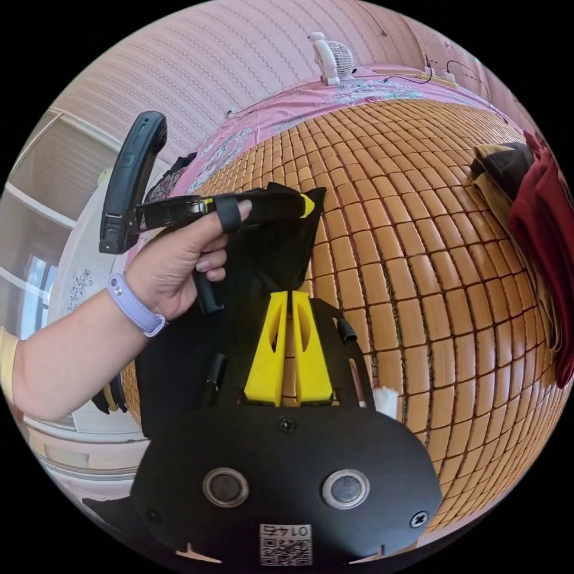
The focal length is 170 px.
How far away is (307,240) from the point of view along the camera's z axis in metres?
0.22

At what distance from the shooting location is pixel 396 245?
0.17 metres

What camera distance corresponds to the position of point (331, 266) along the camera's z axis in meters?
0.20

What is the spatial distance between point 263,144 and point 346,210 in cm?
43.0

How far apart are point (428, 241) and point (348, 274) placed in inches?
4.21

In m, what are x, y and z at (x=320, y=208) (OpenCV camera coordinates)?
(0.047, -0.123, 0.226)

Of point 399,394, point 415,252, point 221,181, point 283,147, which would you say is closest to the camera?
point 399,394

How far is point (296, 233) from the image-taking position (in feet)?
0.74

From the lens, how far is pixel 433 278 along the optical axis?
0.14m

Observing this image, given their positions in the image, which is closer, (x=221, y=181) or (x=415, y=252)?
(x=415, y=252)

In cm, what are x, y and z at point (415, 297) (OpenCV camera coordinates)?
(13.1, 0.5, 14.4)

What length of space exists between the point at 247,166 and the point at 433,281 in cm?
50.2

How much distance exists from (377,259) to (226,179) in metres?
0.49

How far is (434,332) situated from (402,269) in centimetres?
7.5

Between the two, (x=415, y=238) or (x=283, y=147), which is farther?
(x=283, y=147)

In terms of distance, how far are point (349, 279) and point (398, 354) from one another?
0.318 feet

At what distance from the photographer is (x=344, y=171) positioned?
0.750ft

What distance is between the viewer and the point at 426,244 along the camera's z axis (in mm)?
149

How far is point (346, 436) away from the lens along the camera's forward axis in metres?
0.04

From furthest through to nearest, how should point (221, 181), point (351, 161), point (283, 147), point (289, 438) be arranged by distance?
point (221, 181) → point (283, 147) → point (351, 161) → point (289, 438)

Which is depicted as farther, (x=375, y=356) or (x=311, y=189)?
(x=311, y=189)

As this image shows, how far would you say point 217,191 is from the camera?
16.98 inches

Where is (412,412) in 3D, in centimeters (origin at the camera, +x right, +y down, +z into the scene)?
(12.3, 11.8, 11.2)
